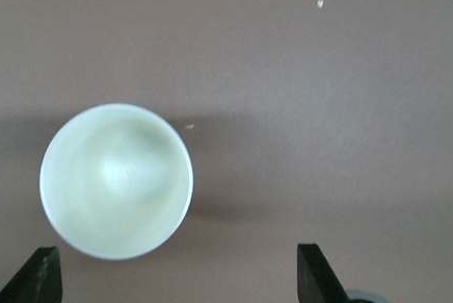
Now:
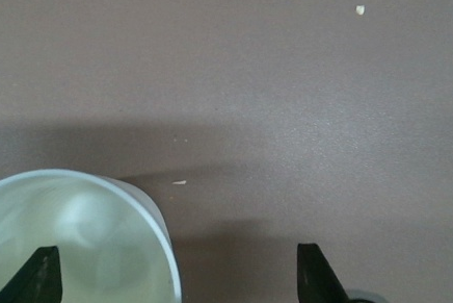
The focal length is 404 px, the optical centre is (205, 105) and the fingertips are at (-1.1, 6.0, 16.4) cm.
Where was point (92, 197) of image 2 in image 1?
[125, 145]
